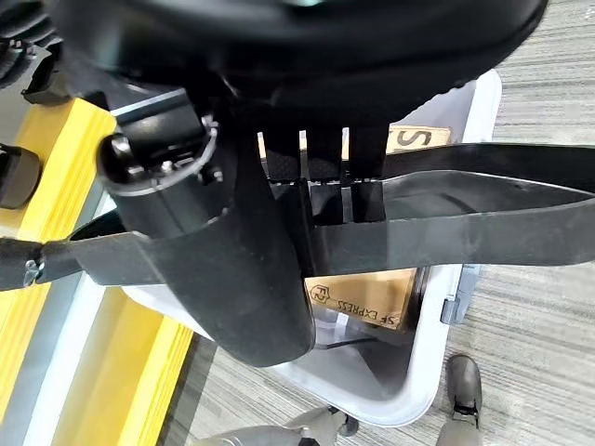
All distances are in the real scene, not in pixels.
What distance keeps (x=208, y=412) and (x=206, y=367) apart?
128 mm

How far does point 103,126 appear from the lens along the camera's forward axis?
1.809 feet

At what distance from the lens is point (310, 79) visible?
5.1 cm

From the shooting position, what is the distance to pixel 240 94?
0.055m

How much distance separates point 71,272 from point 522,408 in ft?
2.495

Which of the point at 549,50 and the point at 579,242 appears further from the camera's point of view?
the point at 549,50

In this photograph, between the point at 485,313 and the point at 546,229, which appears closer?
the point at 546,229

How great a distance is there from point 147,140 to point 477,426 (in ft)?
2.493

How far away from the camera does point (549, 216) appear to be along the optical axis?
0.086 metres

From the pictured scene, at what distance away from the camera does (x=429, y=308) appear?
27.2 centimetres

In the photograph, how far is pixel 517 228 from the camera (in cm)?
8.8

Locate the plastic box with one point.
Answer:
(451, 308)

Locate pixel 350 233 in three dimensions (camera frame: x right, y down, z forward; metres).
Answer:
(0.018, 0.000, 0.093)

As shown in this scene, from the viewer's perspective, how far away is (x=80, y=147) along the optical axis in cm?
52.7

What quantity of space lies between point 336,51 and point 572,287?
2.533ft

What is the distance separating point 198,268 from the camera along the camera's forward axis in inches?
2.23

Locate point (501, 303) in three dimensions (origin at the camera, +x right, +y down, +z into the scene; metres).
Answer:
(0.449, 0.156, 0.614)

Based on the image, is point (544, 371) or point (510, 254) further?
point (544, 371)
